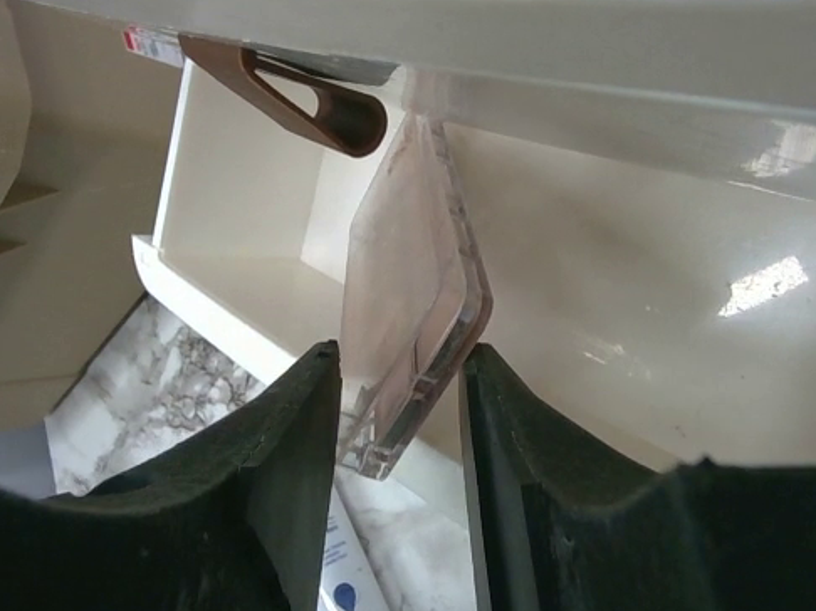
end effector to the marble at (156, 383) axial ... 0.191 m
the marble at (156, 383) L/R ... left
